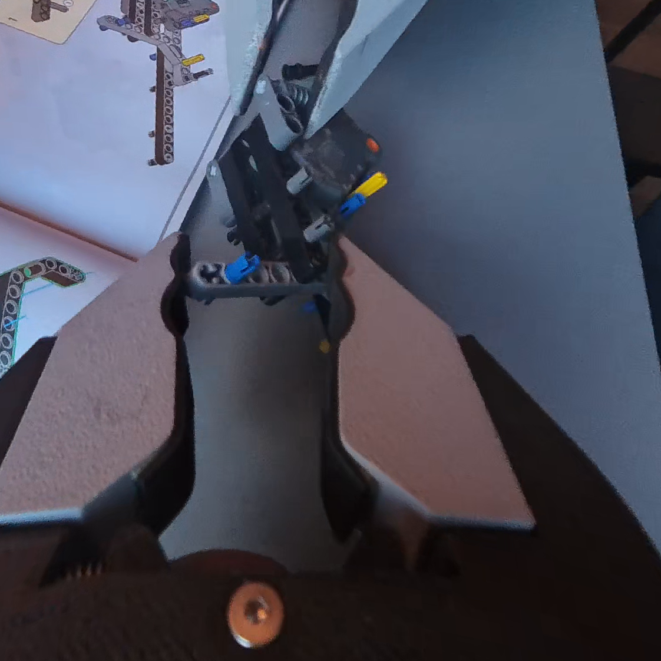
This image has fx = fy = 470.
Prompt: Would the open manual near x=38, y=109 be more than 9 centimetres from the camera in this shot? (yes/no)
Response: Yes.

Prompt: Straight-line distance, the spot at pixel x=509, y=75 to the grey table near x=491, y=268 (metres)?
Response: Close to 0.12 metres.

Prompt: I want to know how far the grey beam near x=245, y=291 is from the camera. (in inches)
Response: I'd say 5 inches.

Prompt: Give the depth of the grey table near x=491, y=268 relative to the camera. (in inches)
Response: The depth is 9 inches.

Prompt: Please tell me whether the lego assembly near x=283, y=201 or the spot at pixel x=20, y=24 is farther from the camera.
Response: the spot at pixel x=20, y=24

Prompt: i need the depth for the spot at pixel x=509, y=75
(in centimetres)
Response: About 26 centimetres.

